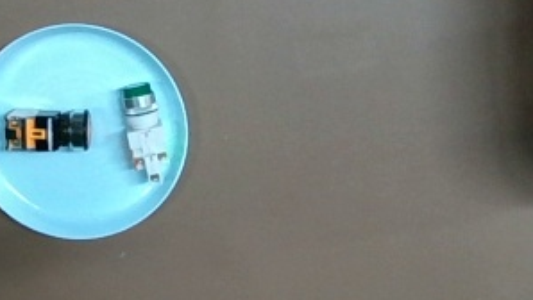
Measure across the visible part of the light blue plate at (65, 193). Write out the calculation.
Real span ≈ 18.4 cm
Opposite edges: (76, 24), (76, 238)
Span in the image = 238 - 24 = 214 px
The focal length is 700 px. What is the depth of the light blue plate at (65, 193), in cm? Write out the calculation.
Depth = focal length · real span / span in the image = 700 · 18.4 / 214 = 60.2 cm
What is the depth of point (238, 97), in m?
0.592
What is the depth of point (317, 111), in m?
0.595
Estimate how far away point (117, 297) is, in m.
0.629
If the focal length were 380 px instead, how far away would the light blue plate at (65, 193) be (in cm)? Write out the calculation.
Depth = focal length · real span / span in the image = 380 · 18.4 / 214 = 32.7 cm
